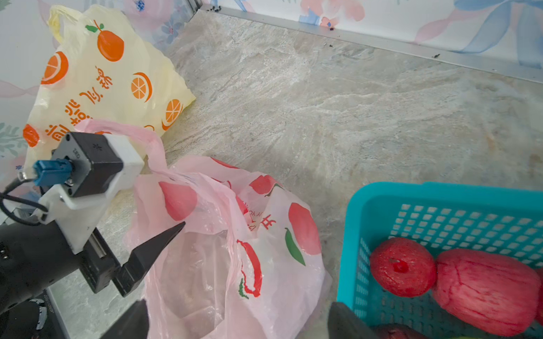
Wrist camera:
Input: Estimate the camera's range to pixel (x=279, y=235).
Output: 243 mm.
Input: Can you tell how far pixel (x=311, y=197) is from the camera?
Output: 374 mm.
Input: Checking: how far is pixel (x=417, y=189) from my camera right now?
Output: 246 mm.
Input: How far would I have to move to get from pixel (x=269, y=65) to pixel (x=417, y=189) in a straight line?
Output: 375 mm.
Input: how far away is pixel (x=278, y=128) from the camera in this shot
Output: 440 mm.
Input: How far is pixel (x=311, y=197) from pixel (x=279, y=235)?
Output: 142 mm.
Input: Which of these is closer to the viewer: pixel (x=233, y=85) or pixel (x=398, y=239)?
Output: Pixel (x=398, y=239).
